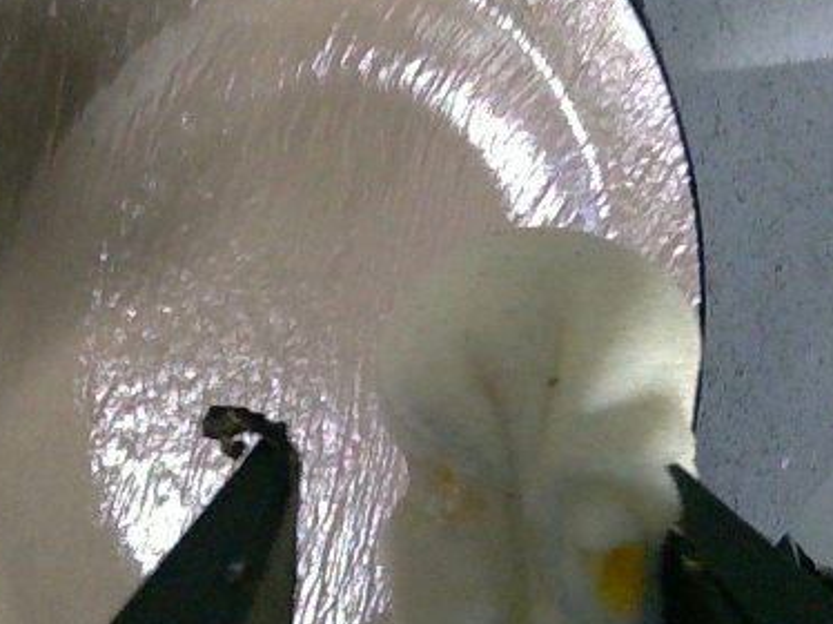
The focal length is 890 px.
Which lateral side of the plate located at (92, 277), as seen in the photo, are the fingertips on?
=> right
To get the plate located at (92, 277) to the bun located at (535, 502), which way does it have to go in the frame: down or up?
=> down
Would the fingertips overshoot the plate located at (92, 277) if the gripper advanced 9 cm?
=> yes
